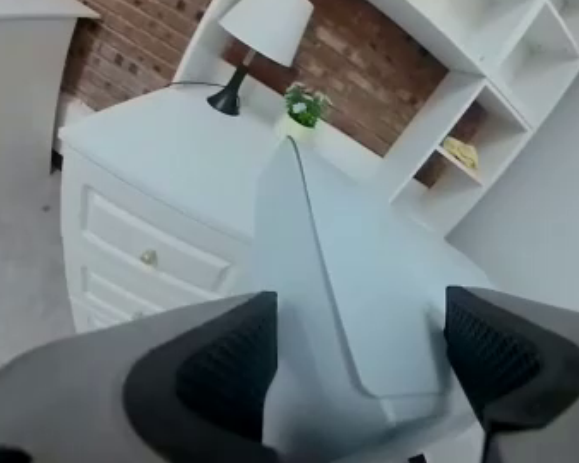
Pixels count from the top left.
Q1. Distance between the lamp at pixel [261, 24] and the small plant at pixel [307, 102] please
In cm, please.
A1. 23.8 centimetres

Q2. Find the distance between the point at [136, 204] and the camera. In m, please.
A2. 0.393 metres

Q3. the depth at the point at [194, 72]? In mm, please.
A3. 633 millimetres

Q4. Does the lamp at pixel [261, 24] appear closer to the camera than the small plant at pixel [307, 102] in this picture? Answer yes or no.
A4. yes

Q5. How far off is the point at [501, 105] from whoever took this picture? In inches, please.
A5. 21.9 inches

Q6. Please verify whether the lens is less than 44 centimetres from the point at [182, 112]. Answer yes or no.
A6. no

